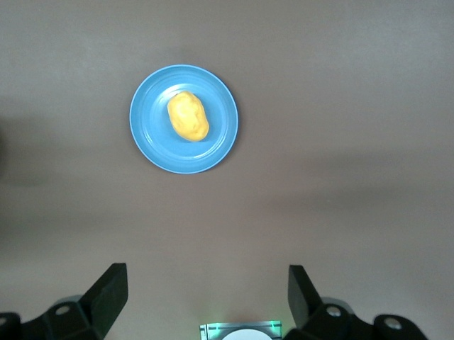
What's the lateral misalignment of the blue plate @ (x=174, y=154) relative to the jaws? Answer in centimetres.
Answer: 9.1 centimetres left
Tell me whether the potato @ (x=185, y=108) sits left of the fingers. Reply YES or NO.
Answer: YES
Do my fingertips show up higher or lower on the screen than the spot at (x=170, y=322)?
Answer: higher
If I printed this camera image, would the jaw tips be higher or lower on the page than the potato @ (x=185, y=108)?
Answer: lower
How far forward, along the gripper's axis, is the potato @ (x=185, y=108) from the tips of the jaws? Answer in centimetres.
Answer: 32.0 centimetres
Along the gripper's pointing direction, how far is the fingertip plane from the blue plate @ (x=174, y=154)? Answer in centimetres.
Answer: 37.7 centimetres
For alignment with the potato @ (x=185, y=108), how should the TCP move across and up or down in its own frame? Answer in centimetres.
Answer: 6.0 centimetres left; 13.1 centimetres up
